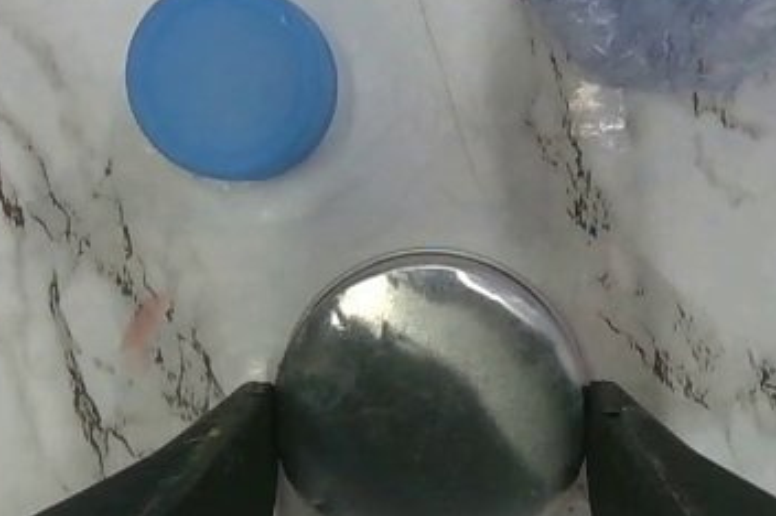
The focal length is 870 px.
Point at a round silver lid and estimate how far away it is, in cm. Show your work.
Location: (428, 380)
Edge pixels: (281, 407), (580, 407)
Size in the image = 580 − 281 = 299 px
Physical size ≈ 4.9 cm
Distance = focal length × physical size / size in the image = 870 × 4.9 / 299 = 14.3 cm
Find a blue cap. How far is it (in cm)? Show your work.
Location: (232, 71)
Edge pixels: (126, 79), (336, 79)
Size in the image = 336 − 126 = 210 px
Physical size ≈ 3.3 cm
Distance = focal length × physical size / size in the image = 870 × 3.3 / 210 = 13.7 cm
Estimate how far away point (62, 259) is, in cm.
15.2
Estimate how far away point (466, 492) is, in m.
0.140
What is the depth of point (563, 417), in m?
0.140
